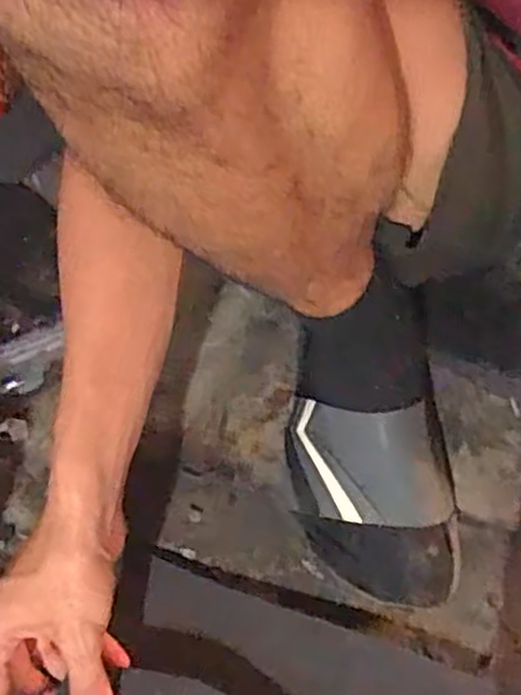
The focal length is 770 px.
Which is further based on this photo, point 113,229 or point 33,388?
point 33,388

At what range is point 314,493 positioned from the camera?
1.666ft

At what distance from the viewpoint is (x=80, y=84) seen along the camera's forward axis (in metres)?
0.187

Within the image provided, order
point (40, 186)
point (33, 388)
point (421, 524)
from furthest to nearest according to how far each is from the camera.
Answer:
point (40, 186) → point (33, 388) → point (421, 524)

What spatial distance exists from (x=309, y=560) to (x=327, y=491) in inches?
2.21

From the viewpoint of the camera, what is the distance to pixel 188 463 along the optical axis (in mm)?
570

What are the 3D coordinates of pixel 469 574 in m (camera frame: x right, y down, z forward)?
(0.137, 0.150, 0.513)

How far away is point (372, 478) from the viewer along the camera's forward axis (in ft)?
1.613

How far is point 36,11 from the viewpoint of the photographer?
0.546 ft

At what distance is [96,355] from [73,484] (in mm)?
74

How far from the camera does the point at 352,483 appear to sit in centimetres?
49.6

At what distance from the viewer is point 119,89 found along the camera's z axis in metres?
0.183

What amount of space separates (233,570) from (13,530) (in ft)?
0.541

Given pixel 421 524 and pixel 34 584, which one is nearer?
pixel 34 584

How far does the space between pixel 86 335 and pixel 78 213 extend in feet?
0.233

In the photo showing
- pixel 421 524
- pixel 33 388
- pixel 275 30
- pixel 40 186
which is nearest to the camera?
pixel 275 30

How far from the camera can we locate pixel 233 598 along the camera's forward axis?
51.5cm

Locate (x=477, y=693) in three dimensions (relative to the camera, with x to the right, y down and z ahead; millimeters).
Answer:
(131, 209, 471)

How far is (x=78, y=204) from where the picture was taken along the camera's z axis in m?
0.439

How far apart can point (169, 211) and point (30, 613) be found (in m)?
0.267

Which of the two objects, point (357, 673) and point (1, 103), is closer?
point (357, 673)

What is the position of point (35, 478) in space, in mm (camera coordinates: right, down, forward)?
(-170, 98, 571)

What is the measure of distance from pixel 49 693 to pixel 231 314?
315mm
